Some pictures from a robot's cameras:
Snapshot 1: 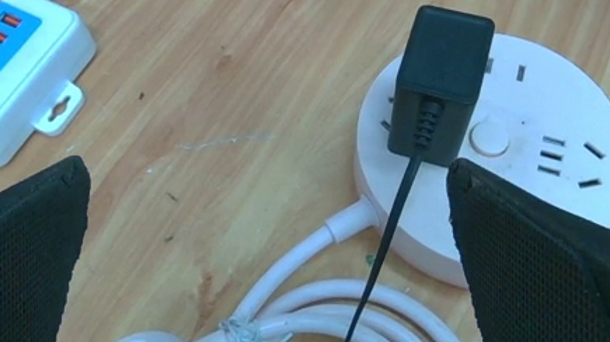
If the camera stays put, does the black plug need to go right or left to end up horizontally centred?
left
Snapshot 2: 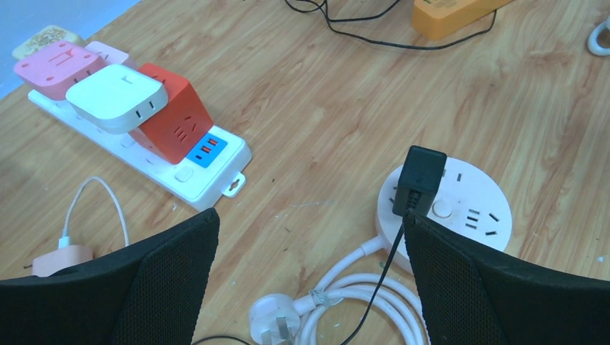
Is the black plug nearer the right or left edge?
right
